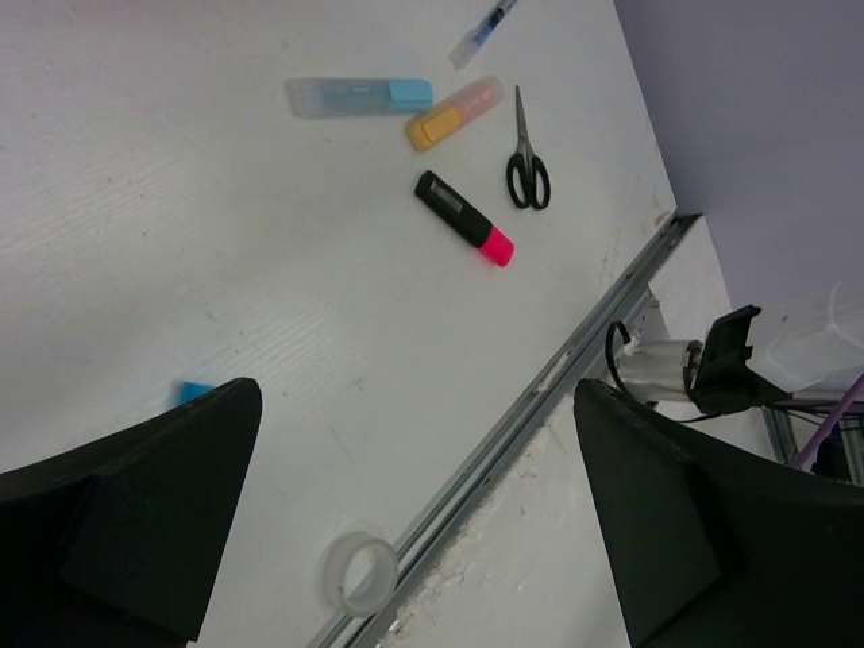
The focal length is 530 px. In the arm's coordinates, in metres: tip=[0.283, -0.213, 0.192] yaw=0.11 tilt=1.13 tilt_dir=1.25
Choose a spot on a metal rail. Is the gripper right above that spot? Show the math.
Metal rail: pixel (581, 354)
Going straight down, the gripper lands at: (197, 381)
Gap right in the picture ≈ 0.379 m
Gap up in the picture ≈ 0.021 m
Picture right, in the arm's axes = (cos(yaw), sin(yaw)) = (cos(0.11), sin(0.11)) = (0.994, 0.110)
Picture up, in the arm's axes = (-sin(yaw), cos(yaw)) = (-0.110, 0.994)
Move = gap right × picture right + gap up × picture up = 0.379 × (0.994, 0.110) + 0.021 × (-0.110, 0.994) = (0.374, 0.063) m
New position = tip + move = (0.283, -0.213) + (0.374, 0.063) = (0.657, -0.150) m
Distance to move = √(0.374² + 0.063²) = 0.379 m
Lined up (within 0.02 m)? 0.379 ≥ 0.02, so no
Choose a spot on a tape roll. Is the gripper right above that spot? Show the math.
Tape roll: pixel (361, 571)
Going straight down, the gripper lands at: (197, 381)
Gap right in the picture ≈ 0.111 m
Gap up in the picture ≈ -0.133 m
Picture right, in the arm's axes = (cos(yaw), sin(yaw)) = (cos(0.11), sin(0.11)) = (0.994, 0.110)
Picture up, in the arm's axes = (-sin(yaw), cos(yaw)) = (-0.110, 0.994)
Move = gap right × picture right + gap up × picture up = 0.111 × (0.994, 0.110) + (-0.133) × (-0.110, 0.994) = (0.125, -0.120) m
New position = tip + move = (0.283, -0.213) + (0.125, -0.120) = (0.408, -0.333) m
Distance to move = √(0.125² + (-0.120)²) = 0.173 m
Lined up (within 0.02 m)? 0.173 ≥ 0.02, so no
